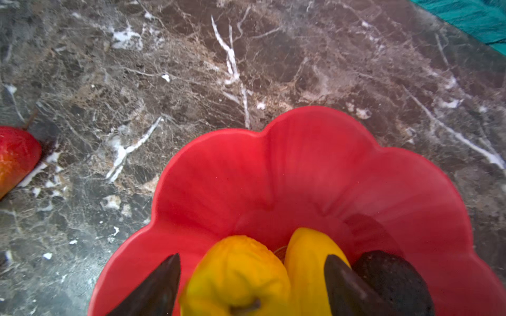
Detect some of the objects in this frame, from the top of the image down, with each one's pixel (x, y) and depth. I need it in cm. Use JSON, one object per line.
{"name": "red bowl", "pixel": [318, 168], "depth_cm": 14.7}
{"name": "yellow bell pepper", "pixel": [308, 250], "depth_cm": 12.3}
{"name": "yellow bell pepper", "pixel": [239, 273], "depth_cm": 9.5}
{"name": "dark avocado", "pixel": [395, 280], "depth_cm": 11.9}

